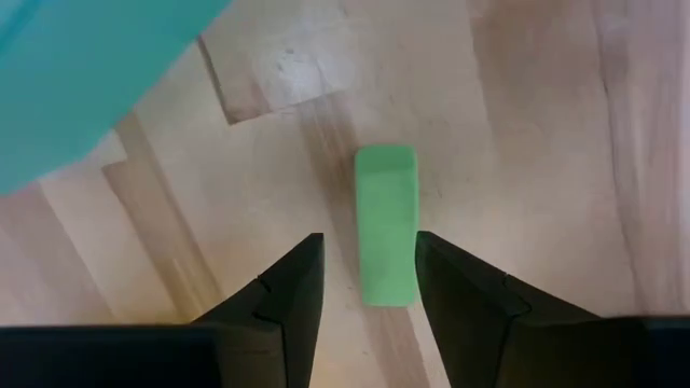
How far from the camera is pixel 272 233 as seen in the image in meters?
0.141

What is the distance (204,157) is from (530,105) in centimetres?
11.9

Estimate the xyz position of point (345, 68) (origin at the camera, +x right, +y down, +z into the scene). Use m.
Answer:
(0.001, -0.042, 0.120)

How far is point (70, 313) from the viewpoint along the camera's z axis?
0.162 metres

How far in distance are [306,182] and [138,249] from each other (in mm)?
80

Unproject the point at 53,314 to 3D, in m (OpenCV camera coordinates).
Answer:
(-0.136, 0.058, 0.164)

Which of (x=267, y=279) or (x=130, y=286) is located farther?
(x=130, y=286)

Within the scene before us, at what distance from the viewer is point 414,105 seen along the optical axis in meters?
0.122

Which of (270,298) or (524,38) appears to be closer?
(270,298)

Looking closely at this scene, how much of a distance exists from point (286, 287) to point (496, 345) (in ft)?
0.132

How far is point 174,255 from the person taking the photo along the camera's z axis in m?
0.148

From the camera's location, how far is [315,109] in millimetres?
125

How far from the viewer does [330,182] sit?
0.435ft

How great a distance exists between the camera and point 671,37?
0.355 feet

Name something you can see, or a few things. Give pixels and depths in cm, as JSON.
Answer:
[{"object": "light-green block", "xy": [387, 225], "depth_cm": 12.4}, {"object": "counter", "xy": [518, 129], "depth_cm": 12.1}]

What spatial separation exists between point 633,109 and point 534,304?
95 millimetres

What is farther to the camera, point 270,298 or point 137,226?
point 137,226

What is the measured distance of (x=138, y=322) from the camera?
160 millimetres
